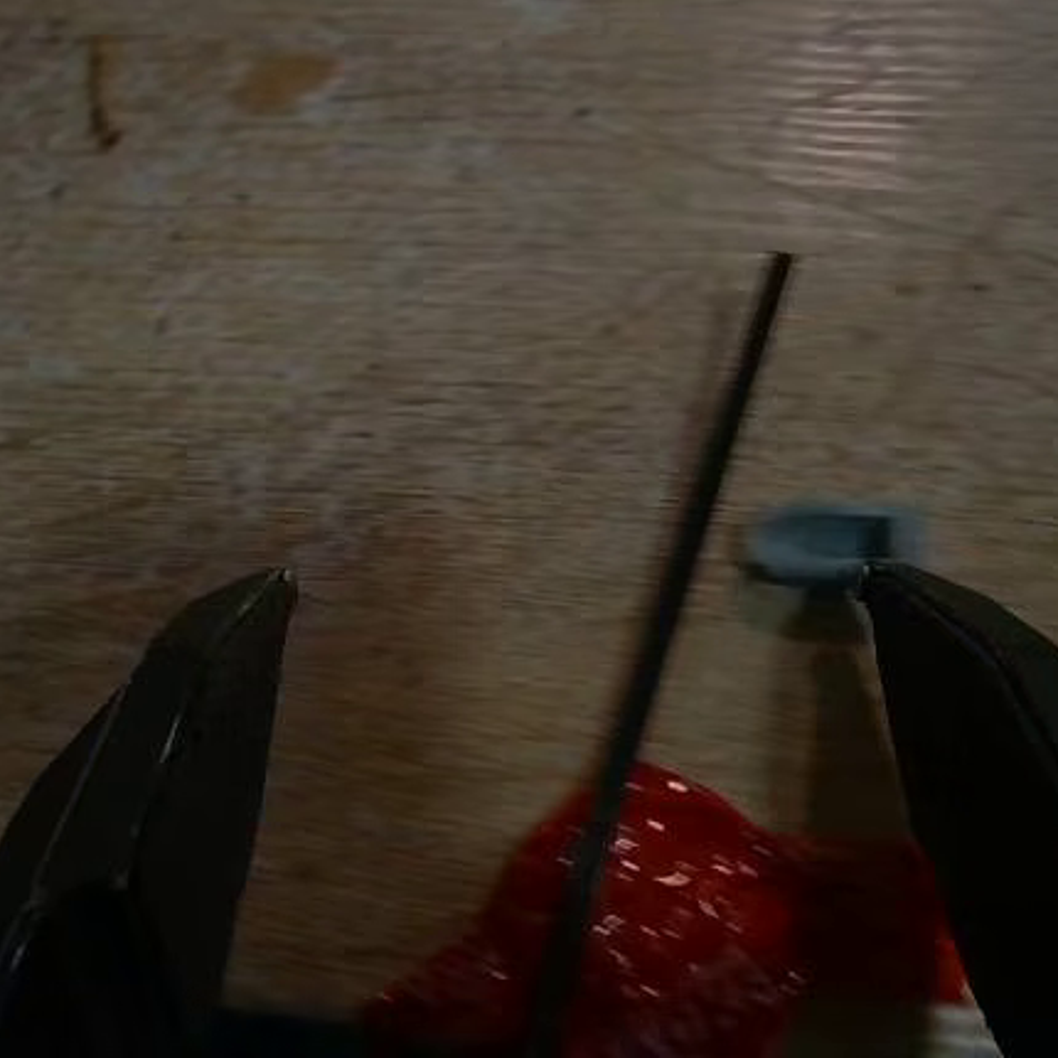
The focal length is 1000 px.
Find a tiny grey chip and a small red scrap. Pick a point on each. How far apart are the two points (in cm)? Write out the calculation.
Tiny grey chip: pixel (827, 544), depth: about 11.7 cm
Small red scrap: pixel (700, 923), depth: about 9.6 cm
Offset across the image: about 3.9 cm
Depth offset = 11.7 - 9.6 = 2.1 cm
Distance = sqrt(offset across the image^2 + depth offset^2) = sqrt(3.9^2 + 2.1^2) = 4.4 cm
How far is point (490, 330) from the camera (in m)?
0.132
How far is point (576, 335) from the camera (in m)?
0.131
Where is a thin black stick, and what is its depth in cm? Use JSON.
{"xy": [677, 581], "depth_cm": 11.7}
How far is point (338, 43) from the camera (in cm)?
15.3
